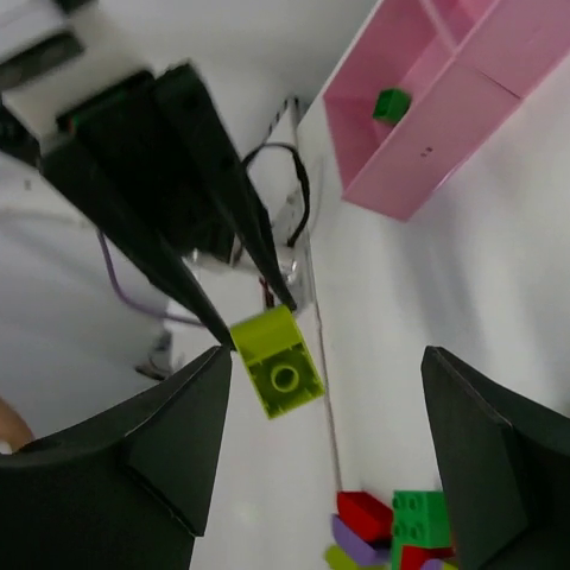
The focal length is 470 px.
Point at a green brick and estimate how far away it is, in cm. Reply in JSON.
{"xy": [422, 523], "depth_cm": 27.9}
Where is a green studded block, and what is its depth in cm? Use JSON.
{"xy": [268, 339], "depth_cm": 23.1}
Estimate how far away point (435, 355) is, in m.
0.135
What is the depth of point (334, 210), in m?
0.582
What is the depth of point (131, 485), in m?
0.075
